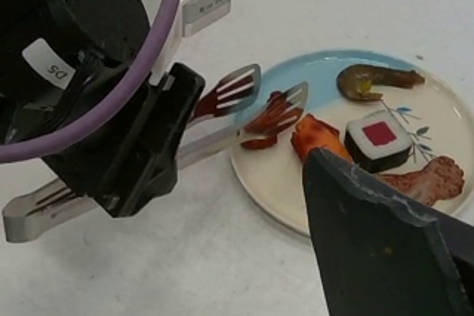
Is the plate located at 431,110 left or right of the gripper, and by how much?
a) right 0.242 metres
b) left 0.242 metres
a)
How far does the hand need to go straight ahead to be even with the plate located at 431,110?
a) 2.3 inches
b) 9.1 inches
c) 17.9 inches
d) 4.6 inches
b)
